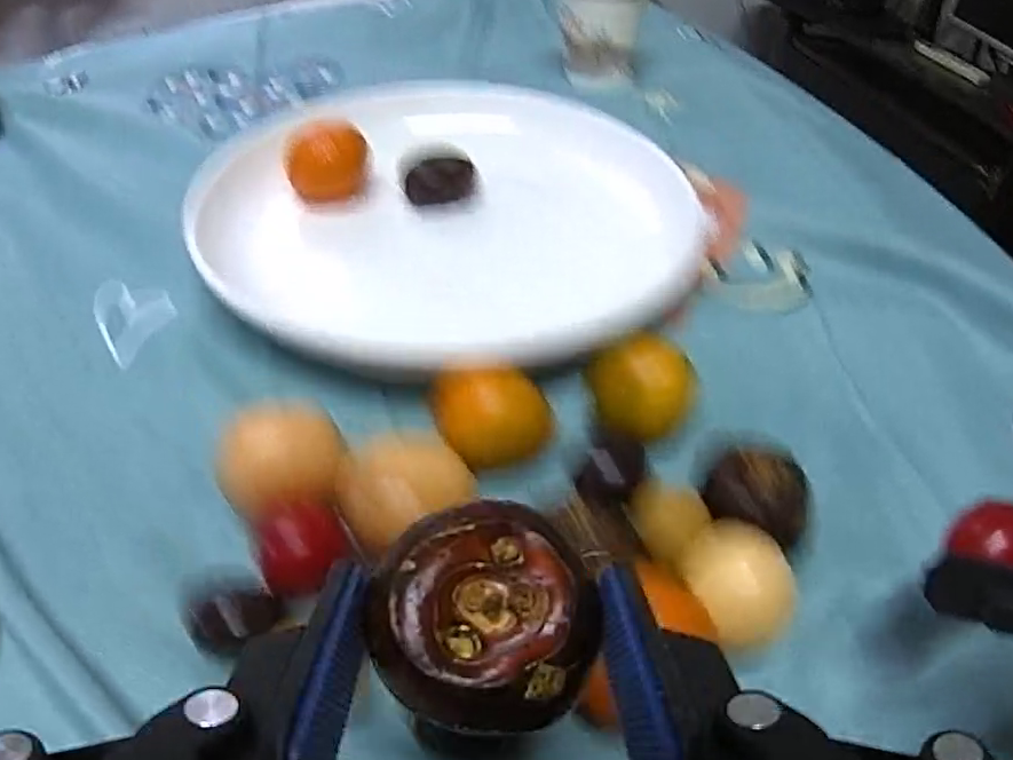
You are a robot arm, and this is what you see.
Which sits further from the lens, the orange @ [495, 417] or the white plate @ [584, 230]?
white plate
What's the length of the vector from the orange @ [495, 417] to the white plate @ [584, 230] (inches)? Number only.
6.3
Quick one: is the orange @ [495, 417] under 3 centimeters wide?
Nope.
